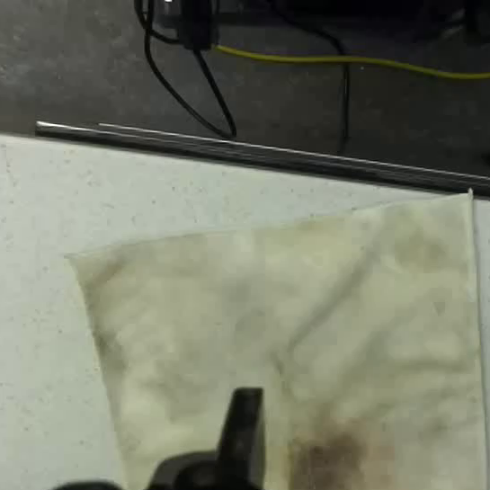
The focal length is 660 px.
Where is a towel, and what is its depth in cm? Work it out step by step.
Pixel: (309, 315)
Edges: (111, 418), (483, 365)
Span in pixels = sqrt((483 - 111)^2 + (418 - 365)^2) = 376 px
Actual span: about 29.3 cm
Distance = focal length * actual span / span in pixels = 660 * 29.3 / 376 = 51.4 cm
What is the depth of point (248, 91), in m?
1.29
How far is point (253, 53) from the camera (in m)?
1.27
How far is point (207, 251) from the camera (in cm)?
47.8
